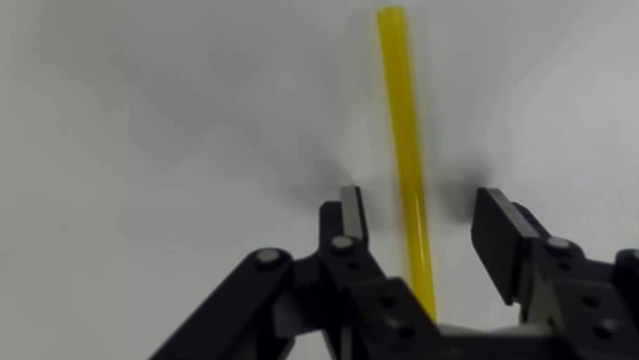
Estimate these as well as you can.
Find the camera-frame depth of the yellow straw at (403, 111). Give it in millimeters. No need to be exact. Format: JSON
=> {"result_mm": 154}
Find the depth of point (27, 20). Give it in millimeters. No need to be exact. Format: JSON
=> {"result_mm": 142}
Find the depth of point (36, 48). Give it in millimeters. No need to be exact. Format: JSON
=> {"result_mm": 146}
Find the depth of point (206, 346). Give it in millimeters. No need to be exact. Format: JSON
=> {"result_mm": 93}
